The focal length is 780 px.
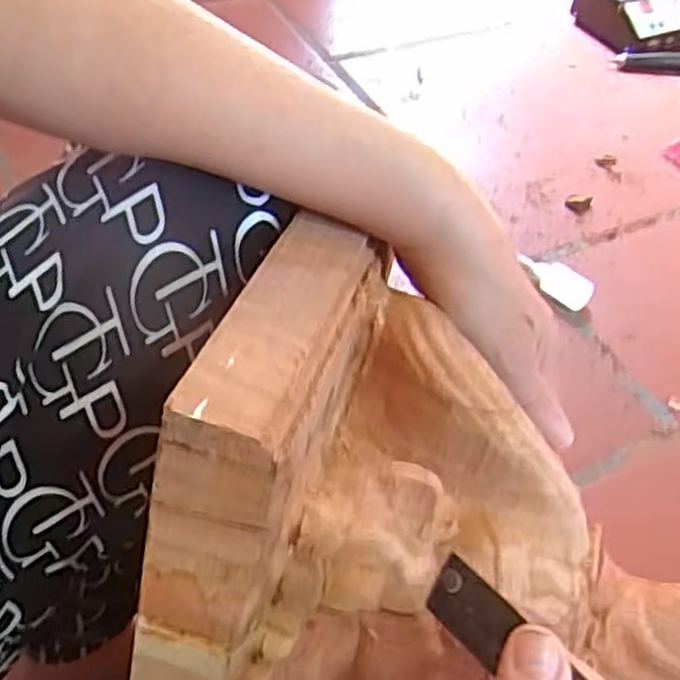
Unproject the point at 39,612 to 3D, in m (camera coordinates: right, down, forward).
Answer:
(-0.133, 0.121, 0.350)

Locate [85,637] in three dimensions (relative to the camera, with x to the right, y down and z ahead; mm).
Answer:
(-147, 172, 457)

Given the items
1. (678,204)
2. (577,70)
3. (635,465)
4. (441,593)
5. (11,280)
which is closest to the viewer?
(441,593)

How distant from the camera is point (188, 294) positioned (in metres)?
0.305

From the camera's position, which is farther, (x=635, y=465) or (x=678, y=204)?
(x=678, y=204)

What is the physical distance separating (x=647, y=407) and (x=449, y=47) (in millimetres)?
742

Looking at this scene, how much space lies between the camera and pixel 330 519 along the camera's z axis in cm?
26.2

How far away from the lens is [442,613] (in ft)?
0.831

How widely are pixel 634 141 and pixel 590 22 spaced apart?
0.327 meters

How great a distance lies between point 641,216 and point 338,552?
2.909 ft

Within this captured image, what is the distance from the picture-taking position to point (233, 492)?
0.732 ft

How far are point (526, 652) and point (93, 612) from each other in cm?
29.5

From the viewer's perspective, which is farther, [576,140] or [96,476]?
[576,140]

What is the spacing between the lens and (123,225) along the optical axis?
300mm

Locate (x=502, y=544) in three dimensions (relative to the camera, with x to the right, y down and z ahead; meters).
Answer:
(0.060, 0.075, 0.289)

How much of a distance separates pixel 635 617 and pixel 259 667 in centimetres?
15.8

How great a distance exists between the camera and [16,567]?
0.323 m

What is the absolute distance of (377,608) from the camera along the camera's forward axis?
28.4 cm

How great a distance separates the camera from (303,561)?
26.7 centimetres

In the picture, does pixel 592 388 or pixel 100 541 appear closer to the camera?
pixel 100 541

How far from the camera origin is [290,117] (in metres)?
0.281

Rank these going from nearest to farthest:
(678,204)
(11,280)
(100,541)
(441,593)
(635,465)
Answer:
(441,593) < (11,280) < (100,541) < (635,465) < (678,204)

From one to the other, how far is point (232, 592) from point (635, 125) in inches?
43.43
